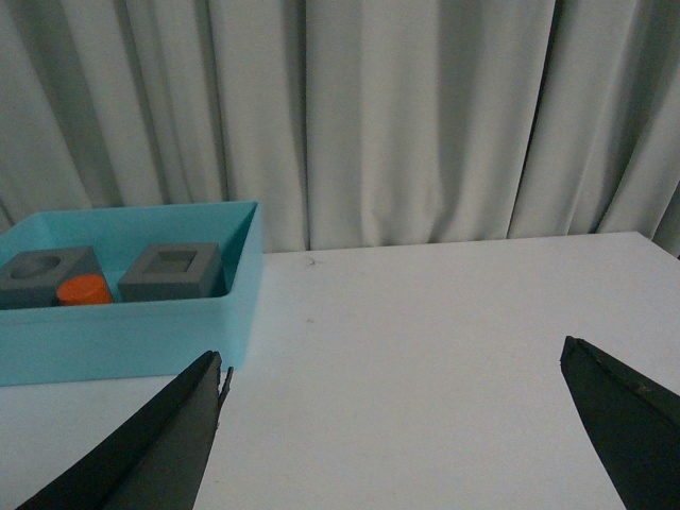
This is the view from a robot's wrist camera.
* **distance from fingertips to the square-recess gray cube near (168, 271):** 17.2 inches
